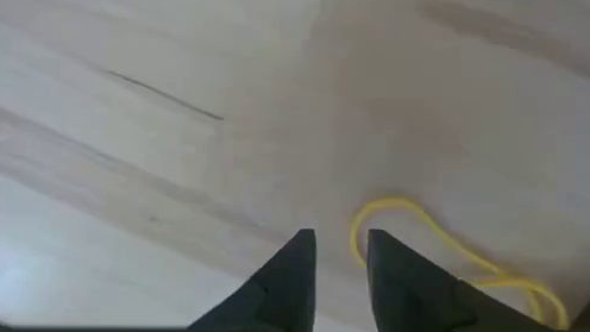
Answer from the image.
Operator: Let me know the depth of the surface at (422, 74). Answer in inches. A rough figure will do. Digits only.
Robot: 4
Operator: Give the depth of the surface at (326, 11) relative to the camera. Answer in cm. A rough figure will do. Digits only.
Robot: 10
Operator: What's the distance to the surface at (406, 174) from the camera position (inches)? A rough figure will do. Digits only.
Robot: 5
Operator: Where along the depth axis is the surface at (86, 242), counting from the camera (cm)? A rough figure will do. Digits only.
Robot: 14
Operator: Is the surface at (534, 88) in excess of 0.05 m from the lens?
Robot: yes
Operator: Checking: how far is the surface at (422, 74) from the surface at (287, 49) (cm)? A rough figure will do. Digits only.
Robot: 4
